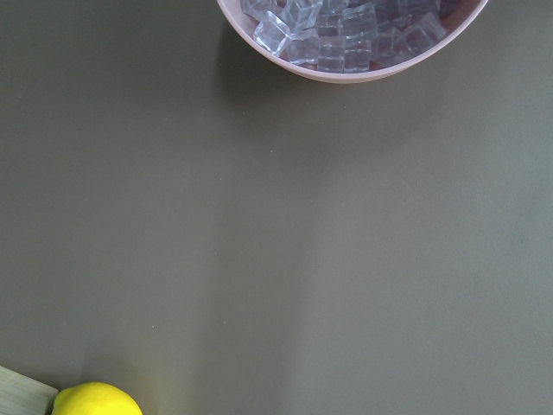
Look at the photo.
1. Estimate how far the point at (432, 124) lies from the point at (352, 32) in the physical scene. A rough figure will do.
approx 106 mm
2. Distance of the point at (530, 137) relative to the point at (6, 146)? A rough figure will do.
Straight line: 493 mm.
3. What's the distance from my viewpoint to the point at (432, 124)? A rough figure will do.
The point at (432, 124) sits about 345 mm away.
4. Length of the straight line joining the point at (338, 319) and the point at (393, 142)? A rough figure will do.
165 mm or so.
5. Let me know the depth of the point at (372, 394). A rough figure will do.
Depth: 358 mm.
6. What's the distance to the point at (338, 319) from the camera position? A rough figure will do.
About 361 mm.
